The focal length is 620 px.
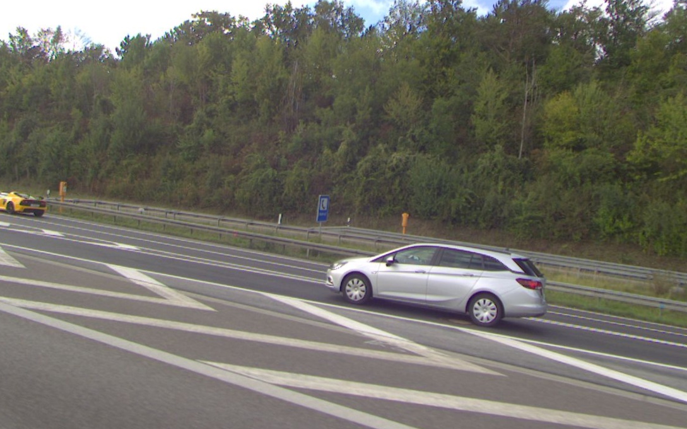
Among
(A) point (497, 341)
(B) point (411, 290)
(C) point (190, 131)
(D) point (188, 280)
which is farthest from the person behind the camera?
(C) point (190, 131)

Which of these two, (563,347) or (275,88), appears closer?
(563,347)

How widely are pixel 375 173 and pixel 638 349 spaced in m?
36.3

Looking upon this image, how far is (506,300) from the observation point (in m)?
11.9

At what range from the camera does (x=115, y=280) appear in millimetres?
11845

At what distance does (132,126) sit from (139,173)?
4901 millimetres

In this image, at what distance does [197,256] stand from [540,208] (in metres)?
28.6

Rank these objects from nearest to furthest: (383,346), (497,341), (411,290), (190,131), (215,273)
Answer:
(383,346), (497,341), (411,290), (215,273), (190,131)

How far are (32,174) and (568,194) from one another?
50381 mm

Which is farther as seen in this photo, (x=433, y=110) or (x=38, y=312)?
(x=433, y=110)

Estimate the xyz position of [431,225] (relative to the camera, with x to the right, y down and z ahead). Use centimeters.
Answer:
(626, 77, 4470)

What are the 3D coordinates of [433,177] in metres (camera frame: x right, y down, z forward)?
(6.40, -2.55, 44.66)

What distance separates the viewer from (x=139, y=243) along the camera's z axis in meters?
22.4

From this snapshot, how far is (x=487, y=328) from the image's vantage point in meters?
11.7

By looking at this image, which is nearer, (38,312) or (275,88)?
(38,312)

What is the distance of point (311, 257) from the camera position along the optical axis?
93.3ft

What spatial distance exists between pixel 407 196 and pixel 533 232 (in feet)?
30.7

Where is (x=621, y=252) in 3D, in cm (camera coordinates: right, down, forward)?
(1730, 229, 3952)

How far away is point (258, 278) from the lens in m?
15.7

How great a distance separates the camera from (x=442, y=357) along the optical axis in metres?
8.52

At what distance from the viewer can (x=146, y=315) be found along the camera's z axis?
27.8ft

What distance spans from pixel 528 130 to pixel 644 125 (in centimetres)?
959

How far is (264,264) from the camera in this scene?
21.0 m
